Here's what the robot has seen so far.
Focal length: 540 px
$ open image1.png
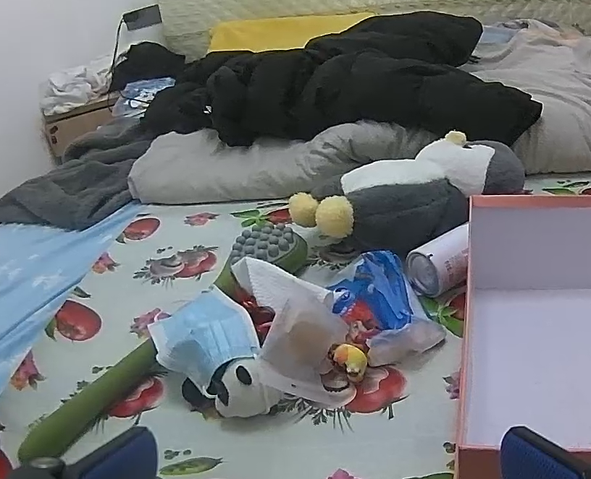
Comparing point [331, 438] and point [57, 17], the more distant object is point [57, 17].
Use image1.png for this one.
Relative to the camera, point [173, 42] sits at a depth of 215.1 centimetres.
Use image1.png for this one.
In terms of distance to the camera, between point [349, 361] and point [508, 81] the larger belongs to point [508, 81].
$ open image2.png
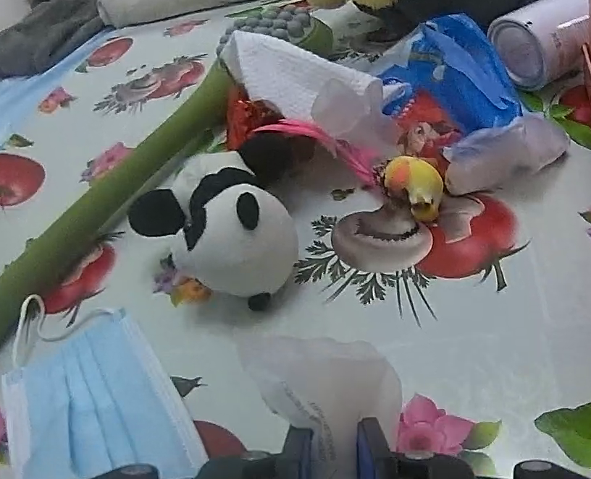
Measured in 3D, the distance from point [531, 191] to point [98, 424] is 26.7 centimetres.
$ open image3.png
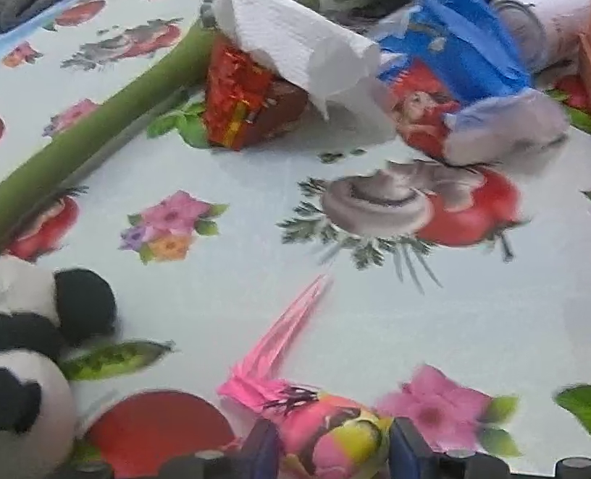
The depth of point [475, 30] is 29.0 centimetres.
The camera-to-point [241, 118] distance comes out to 31.9 centimetres.
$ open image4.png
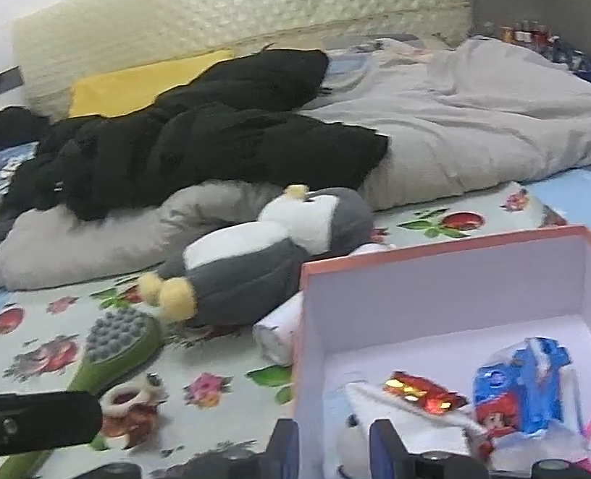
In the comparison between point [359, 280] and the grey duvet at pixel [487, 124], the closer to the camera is point [359, 280].
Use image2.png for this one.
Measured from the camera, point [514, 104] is 26.8 centimetres away.
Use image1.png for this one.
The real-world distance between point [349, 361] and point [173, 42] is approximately 199.5 centimetres.
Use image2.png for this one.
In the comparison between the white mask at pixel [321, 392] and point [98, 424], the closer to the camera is the white mask at pixel [321, 392].
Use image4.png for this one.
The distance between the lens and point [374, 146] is 82.0 centimetres.
